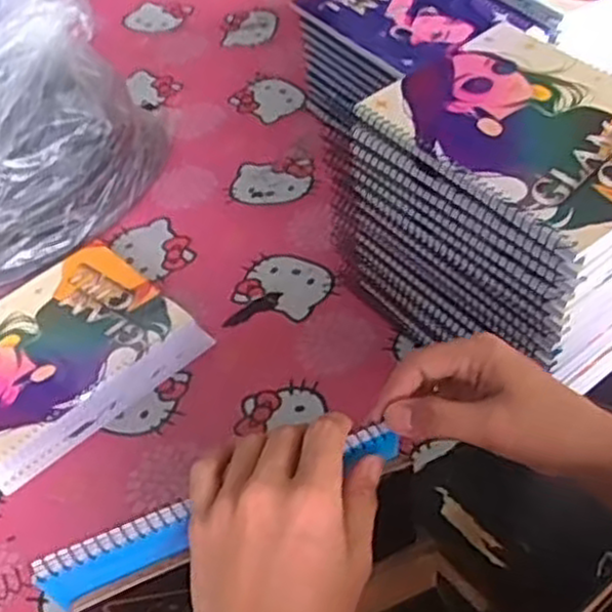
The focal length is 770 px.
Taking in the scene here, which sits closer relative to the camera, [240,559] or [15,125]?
[240,559]

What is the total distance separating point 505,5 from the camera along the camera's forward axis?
78.0cm

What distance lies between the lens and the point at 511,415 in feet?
1.30

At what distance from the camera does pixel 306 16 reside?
0.79 meters

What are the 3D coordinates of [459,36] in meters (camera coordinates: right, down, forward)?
(0.145, -0.253, 0.730)

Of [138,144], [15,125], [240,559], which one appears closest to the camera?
[240,559]

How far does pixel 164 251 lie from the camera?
2.466ft

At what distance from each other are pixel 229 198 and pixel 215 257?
0.274 feet

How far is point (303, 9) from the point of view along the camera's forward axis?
2.568 feet

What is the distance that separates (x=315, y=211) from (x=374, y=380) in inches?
8.27

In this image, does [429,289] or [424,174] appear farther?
[429,289]

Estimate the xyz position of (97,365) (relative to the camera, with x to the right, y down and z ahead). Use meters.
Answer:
(-0.163, 0.047, 0.622)

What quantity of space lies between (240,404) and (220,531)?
273mm

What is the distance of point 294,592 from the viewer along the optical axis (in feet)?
1.10

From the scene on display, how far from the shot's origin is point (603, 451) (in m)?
0.40

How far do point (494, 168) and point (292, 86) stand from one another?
48.6 cm

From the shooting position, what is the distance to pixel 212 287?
2.338 feet

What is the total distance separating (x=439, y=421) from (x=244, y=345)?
0.969ft

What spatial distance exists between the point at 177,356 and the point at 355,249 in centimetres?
17.2

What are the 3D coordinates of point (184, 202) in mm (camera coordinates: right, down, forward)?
(-123, -104, 802)

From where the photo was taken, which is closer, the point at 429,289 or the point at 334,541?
the point at 334,541

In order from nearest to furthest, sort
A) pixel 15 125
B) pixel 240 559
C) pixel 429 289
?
pixel 240 559 < pixel 429 289 < pixel 15 125

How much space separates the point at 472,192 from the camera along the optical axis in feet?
1.56
